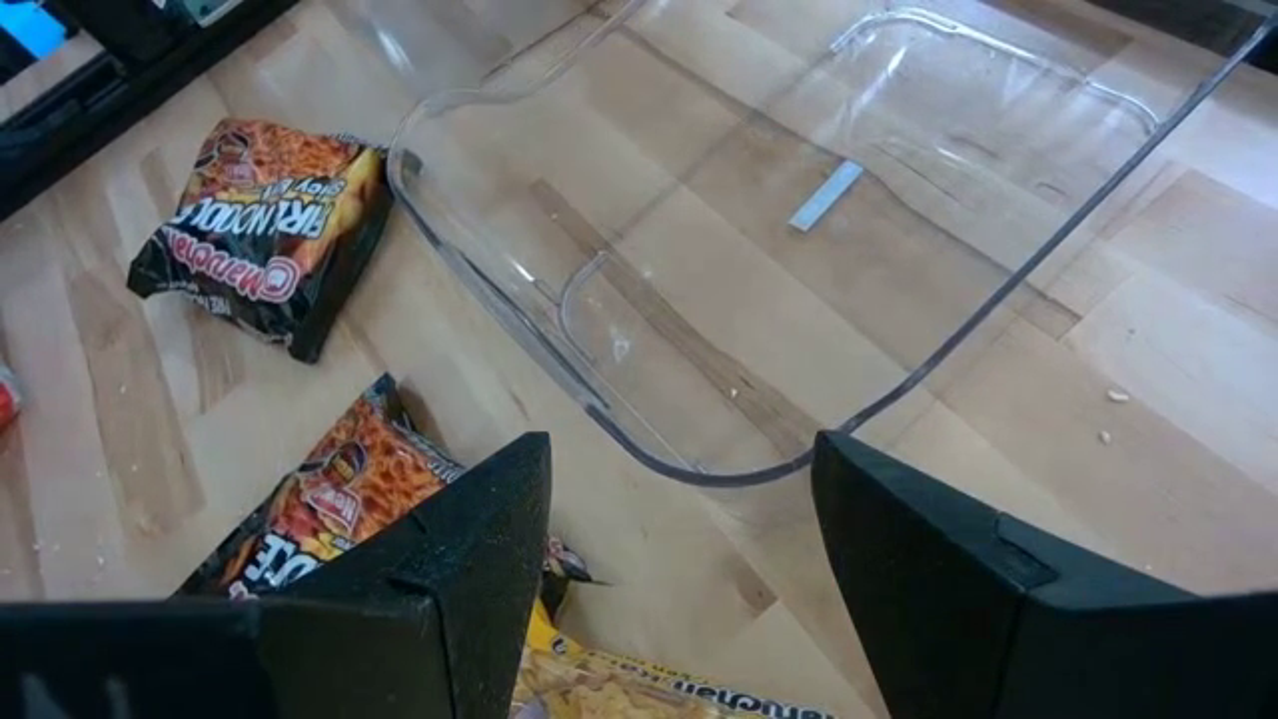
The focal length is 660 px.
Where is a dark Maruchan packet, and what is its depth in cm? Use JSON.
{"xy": [264, 246], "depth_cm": 31.9}
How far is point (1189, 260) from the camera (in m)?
0.224
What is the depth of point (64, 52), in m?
0.513
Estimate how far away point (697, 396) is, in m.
0.255
